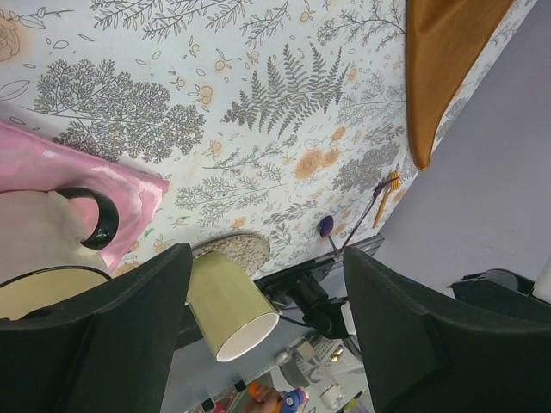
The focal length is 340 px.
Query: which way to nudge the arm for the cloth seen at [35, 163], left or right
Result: left
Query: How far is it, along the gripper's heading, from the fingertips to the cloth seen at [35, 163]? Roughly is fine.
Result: 77 mm
